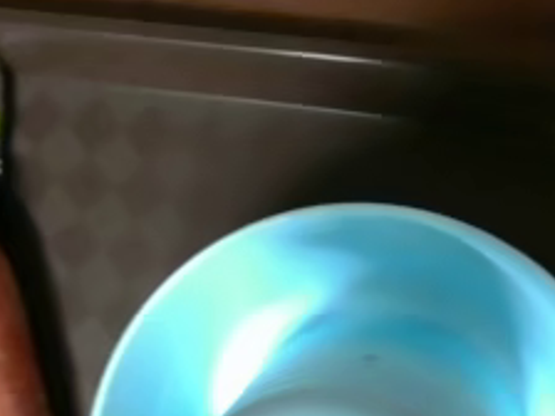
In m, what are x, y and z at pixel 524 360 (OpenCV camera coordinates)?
(0.054, 0.033, 0.172)

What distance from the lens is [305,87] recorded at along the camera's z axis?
0.732 ft

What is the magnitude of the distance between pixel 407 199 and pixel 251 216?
43mm

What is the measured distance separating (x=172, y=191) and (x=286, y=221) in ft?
0.223

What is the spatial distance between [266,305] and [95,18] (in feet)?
0.346

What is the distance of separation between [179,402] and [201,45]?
0.100 m

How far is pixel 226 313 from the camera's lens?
18.7 centimetres

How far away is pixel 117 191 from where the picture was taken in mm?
233

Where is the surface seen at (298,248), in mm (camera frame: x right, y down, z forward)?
(5, 9, 175)

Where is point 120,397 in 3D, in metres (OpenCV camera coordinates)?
(-0.035, 0.043, 0.179)

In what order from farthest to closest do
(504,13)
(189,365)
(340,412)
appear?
(504,13)
(189,365)
(340,412)

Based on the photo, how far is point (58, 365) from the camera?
0.758ft

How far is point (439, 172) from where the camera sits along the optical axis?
0.698 ft

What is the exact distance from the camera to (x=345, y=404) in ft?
0.426

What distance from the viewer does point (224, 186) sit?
0.741 feet

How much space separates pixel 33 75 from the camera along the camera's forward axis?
242 millimetres

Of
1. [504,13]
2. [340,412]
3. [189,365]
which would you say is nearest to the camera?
[340,412]

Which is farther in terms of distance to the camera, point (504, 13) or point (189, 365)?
point (504, 13)

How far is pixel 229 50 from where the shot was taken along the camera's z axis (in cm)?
22.8

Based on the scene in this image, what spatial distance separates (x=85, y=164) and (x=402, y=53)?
95 millimetres

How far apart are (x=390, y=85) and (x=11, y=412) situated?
13.3 cm

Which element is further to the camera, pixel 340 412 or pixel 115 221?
pixel 115 221
